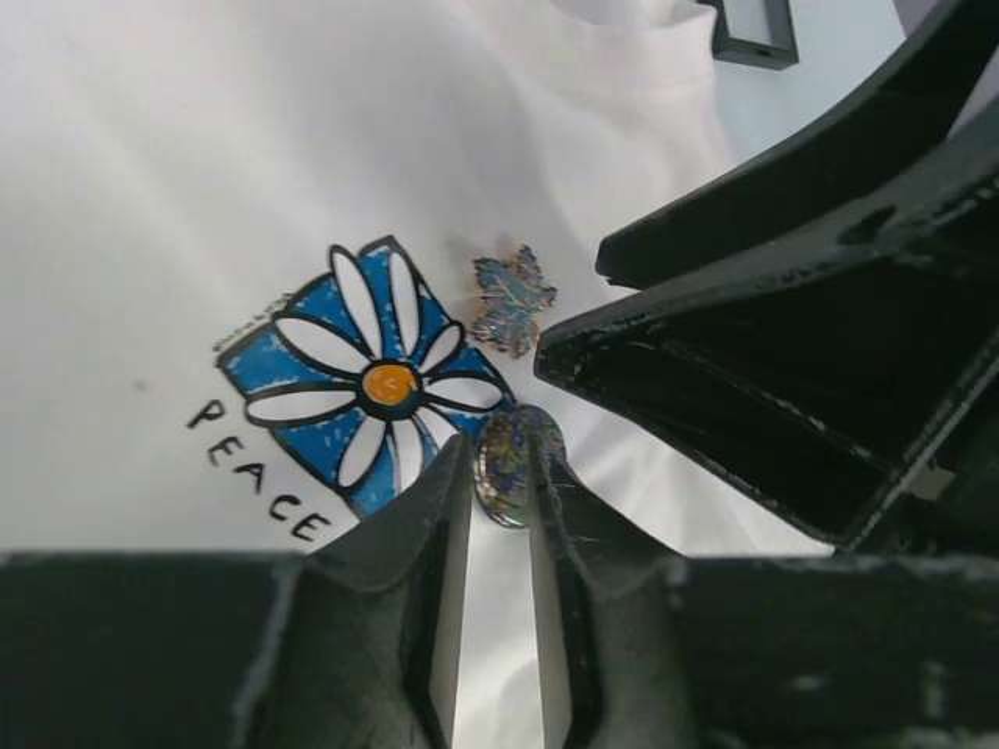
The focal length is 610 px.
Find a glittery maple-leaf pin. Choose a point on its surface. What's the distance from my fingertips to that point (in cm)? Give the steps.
Where the fingertips would meet: pixel (497, 451), depth ≈ 14.9 cm
Glittery maple-leaf pin: pixel (515, 292), depth ≈ 22.0 cm
Ahead = object depth - fingertip depth = 22.0 - 14.9 = 7.1 cm
Right of the fingertips ≈ 0.6 cm
Down from the fingertips ≈ -4.9 cm
Total distance = sqrt(ahead^2 + right^2 + down^2) = sqrt(7.1^2 + 0.6^2 + (-4.9)^2) = 8.6 cm
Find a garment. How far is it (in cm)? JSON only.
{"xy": [192, 152], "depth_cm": 16.3}
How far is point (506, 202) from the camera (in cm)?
22.1
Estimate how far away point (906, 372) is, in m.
0.110
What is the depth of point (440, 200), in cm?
20.5
